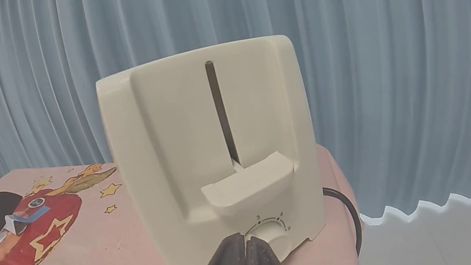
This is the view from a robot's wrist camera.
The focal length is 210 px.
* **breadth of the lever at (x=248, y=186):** 2 centimeters
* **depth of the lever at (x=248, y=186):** 11 centimeters
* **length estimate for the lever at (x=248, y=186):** 5 centimeters
